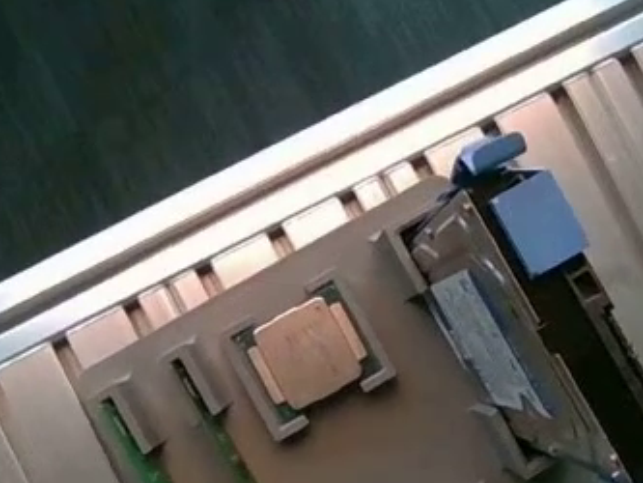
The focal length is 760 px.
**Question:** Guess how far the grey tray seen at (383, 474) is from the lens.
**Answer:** approx. 35.8 centimetres

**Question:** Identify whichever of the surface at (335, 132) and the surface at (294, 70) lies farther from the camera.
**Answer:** the surface at (294, 70)

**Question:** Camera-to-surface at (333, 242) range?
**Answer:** approx. 37.5 centimetres

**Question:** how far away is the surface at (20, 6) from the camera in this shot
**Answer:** approx. 127.5 centimetres

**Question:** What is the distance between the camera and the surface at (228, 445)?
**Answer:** approx. 34.8 centimetres

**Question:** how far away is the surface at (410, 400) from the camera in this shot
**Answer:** approx. 36.3 centimetres

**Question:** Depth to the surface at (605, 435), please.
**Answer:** approx. 21.7 centimetres

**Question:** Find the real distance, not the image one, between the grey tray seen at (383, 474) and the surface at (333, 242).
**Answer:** approx. 11.5 centimetres

